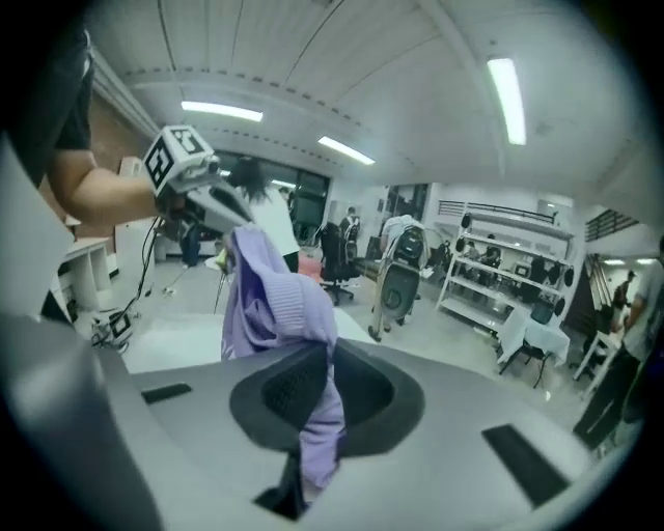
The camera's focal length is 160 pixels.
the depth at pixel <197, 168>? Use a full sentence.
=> The camera sees pixel <197, 168> at a depth of 0.16 m.
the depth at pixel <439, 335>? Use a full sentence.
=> The camera sees pixel <439, 335> at a depth of 1.76 m.
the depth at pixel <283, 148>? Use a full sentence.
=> The camera sees pixel <283, 148> at a depth of 3.26 m.
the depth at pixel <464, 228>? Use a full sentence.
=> The camera sees pixel <464, 228> at a depth of 2.15 m.
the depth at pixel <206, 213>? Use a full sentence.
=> The camera sees pixel <206, 213> at a depth of 0.17 m.
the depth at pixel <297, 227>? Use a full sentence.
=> The camera sees pixel <297, 227> at a depth of 4.44 m.
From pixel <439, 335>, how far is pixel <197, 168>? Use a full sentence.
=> The segment joining pixel <439, 335> and pixel <197, 168> has a length of 2.56 m.
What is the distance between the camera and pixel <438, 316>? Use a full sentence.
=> The depth of pixel <438, 316> is 2.26 m.
